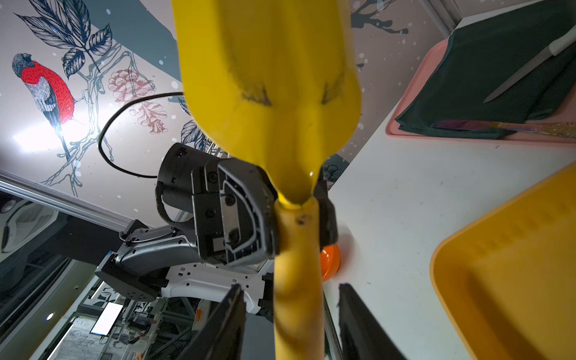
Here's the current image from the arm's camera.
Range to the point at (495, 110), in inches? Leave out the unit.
13.8
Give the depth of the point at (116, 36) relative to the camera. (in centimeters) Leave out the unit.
48.5
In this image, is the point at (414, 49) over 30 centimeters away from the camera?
yes
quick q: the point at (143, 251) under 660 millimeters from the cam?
yes
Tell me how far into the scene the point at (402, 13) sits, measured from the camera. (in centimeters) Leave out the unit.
53.6
